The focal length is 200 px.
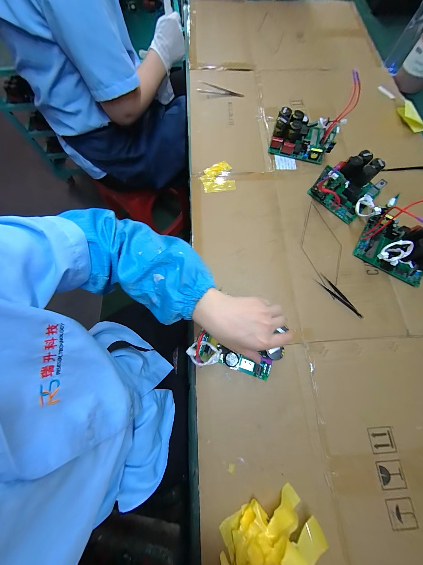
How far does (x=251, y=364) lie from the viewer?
0.349 meters

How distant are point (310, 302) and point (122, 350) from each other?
0.397 meters

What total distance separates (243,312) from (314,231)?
306 mm

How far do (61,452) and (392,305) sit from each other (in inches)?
22.02

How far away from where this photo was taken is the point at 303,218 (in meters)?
0.449

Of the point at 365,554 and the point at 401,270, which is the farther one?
the point at 401,270

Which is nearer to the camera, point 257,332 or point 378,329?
point 257,332

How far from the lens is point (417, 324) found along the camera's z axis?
38.4 cm

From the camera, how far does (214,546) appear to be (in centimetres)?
28.0

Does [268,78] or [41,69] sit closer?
[41,69]

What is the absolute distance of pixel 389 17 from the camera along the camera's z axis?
0.746m

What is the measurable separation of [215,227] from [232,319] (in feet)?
0.800

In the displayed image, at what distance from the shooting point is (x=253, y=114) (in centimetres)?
54.3

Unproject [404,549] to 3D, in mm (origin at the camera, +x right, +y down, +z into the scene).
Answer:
(276, 381, 281)

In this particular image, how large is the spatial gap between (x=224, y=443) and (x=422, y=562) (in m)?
0.312

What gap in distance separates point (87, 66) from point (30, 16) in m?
0.095

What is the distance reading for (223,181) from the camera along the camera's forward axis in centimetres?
47.0

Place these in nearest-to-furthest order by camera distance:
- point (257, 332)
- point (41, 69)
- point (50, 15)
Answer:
point (257, 332) < point (50, 15) < point (41, 69)

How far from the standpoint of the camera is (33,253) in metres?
0.219

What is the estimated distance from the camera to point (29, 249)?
0.712 feet

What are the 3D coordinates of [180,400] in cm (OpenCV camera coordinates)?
(-8.2, 31.4, 52.7)

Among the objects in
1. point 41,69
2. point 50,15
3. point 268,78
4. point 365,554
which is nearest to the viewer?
point 365,554

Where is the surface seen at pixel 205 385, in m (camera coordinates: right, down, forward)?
(-0.010, 0.179, 0.342)
